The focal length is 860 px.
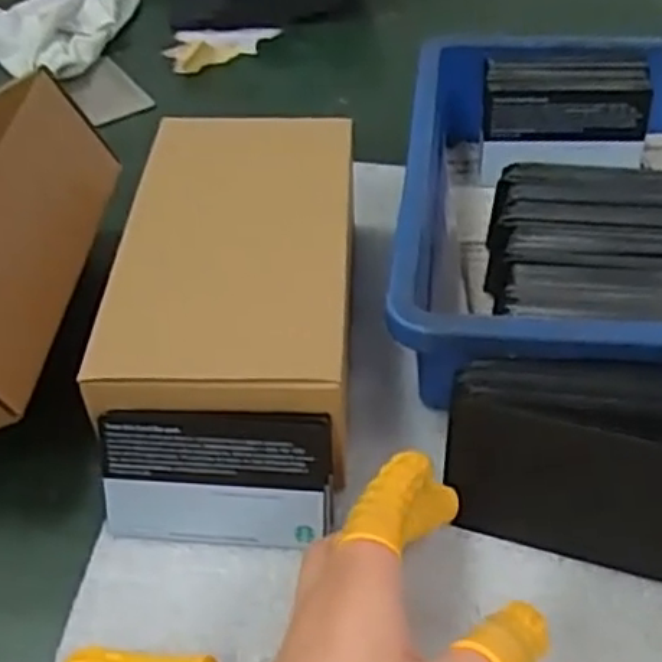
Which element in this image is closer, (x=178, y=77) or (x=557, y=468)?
(x=557, y=468)

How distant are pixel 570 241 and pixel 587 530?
0.12 meters

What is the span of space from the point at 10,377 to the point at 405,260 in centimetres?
16.6

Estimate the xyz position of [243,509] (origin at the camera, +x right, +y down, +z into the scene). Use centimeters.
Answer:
(-3.4, 6.9, 32.8)

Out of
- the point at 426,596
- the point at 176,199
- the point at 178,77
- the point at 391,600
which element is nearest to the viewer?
the point at 391,600

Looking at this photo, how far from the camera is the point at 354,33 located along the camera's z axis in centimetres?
64.4

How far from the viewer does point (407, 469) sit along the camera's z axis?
0.30 m

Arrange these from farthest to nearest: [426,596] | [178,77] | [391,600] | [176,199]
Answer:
[178,77]
[176,199]
[426,596]
[391,600]

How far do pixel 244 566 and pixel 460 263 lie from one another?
0.606 feet

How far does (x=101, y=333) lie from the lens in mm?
326

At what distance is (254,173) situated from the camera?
15.92 inches

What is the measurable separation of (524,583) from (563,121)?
10.10 inches

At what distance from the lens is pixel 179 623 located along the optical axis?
309 millimetres

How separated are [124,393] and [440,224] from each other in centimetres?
20.1

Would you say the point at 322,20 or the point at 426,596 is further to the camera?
the point at 322,20

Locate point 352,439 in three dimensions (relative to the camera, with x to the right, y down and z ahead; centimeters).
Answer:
(0.9, 4.7, 37.3)

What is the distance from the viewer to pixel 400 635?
0.791 ft

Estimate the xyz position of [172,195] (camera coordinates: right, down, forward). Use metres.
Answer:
(-0.073, -0.062, 0.396)

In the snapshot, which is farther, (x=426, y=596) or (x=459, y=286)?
(x=459, y=286)

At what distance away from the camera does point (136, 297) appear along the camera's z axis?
0.35m

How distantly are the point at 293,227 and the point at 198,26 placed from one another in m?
0.32

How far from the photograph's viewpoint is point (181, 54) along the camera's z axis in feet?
1.99

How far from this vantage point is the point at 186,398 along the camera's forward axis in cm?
31.0
